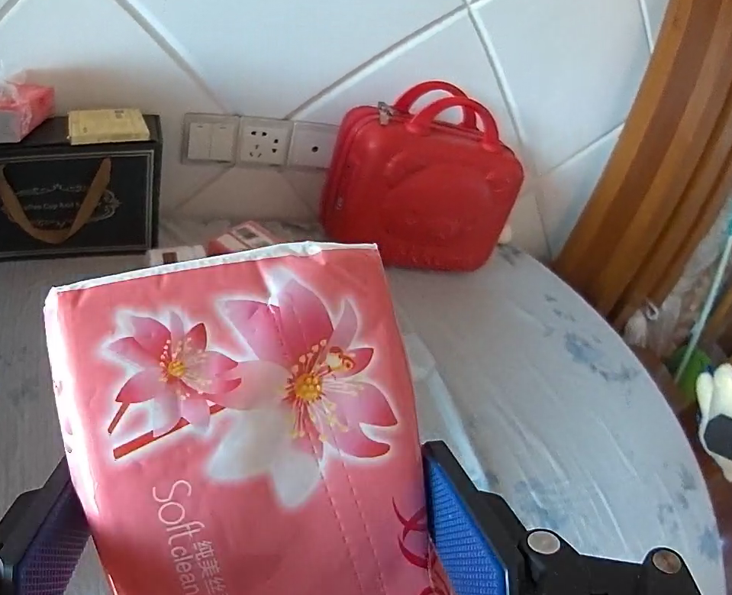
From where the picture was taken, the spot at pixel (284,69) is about 25.2 inches away.
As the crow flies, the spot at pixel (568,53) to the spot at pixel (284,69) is 21.8 inches.
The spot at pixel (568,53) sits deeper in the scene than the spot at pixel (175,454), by 27.1 inches.
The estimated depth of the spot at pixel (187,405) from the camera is 3.4 inches.
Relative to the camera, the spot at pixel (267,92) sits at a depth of 25.8 inches.
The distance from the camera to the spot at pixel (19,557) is 2.1 inches.
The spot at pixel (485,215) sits 28.7 inches from the camera.
